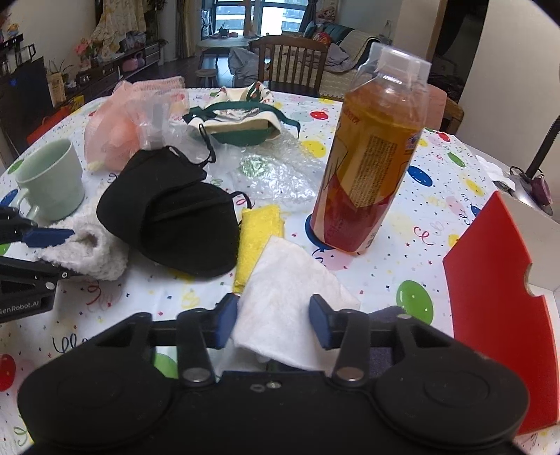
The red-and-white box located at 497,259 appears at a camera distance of 6 inches.
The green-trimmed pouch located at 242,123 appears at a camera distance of 12 inches.
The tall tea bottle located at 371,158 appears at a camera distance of 7 inches.
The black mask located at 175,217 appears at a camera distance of 7 inches.
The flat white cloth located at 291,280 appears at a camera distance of 6 inches.
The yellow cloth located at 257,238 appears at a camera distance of 8 inches.
